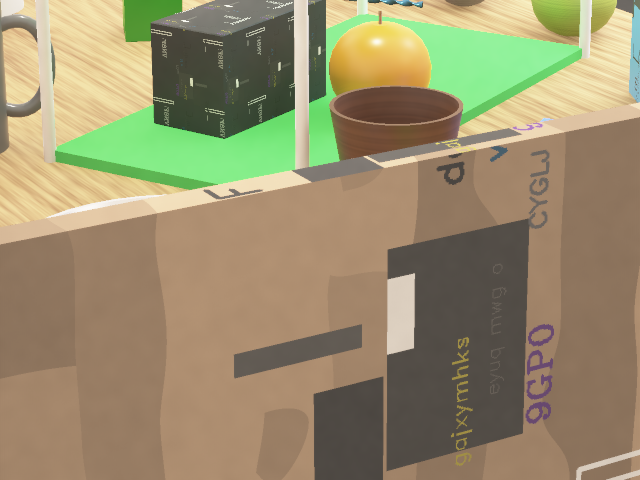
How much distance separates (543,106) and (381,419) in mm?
626

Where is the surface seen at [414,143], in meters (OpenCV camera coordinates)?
(0.061, -0.062, 1.370)

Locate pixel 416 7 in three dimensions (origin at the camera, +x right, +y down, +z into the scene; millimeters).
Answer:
(87, -210, 1930)

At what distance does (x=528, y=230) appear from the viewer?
1082 millimetres

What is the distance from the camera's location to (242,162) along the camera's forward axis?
1503 millimetres

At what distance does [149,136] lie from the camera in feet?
5.11

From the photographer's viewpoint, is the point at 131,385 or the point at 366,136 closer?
the point at 131,385

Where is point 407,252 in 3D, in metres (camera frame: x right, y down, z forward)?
(0.043, 0.006, 1.047)

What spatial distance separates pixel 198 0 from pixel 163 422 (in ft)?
3.29

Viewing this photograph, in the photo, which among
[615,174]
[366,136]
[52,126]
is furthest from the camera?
[52,126]

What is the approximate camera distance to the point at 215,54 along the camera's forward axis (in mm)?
1532

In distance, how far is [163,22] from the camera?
155.7 cm

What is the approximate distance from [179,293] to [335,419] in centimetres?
11.9

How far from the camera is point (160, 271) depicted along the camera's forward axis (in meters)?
0.98

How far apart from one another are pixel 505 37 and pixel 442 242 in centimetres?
77.2

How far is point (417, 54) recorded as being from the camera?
156.6 cm

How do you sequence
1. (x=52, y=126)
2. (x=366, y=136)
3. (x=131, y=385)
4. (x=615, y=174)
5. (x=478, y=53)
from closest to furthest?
(x=131, y=385)
(x=615, y=174)
(x=366, y=136)
(x=52, y=126)
(x=478, y=53)

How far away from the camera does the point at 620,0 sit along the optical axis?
14.906ft

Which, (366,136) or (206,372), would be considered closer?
(206,372)

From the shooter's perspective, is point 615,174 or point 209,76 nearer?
point 615,174

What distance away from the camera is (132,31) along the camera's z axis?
1824mm

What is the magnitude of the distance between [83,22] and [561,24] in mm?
421

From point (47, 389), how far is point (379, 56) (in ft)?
2.11
